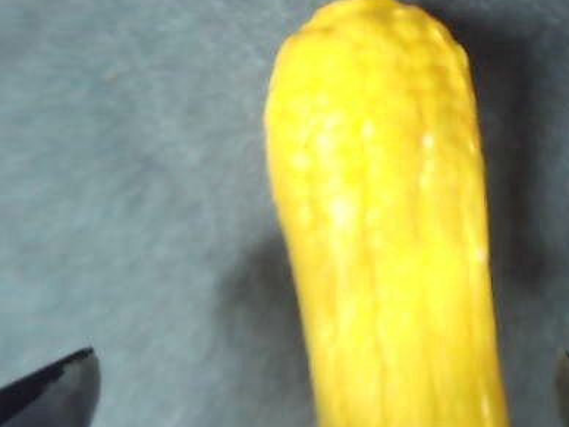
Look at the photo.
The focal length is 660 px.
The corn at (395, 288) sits 11.5 centimeters from the camera.
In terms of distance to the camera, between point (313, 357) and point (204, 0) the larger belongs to point (204, 0).
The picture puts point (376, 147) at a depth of 11.3 centimeters.
